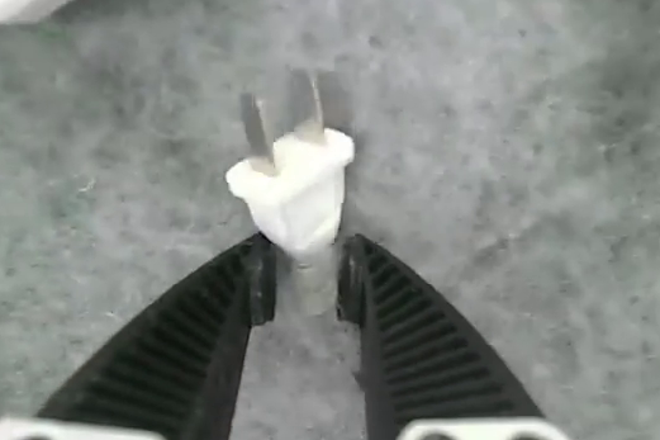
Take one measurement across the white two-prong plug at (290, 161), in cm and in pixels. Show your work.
Actual size ≈ 3.4 cm
Edge pixels: (274, 242), (309, 73)
Apparent size = √((309 - 274)² + (242 - 73)²) = 173 px
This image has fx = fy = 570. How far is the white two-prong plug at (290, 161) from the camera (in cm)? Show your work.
Distance = focal length × actual size / apparent size = 570 × 3.4 / 173 = 11.2 cm
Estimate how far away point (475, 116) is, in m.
0.12
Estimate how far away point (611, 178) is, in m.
0.12
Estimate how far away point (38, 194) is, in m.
0.12
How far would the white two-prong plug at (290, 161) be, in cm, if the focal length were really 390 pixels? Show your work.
Distance = focal length × actual size / apparent size = 390 × 3.4 / 173 = 7.7 cm
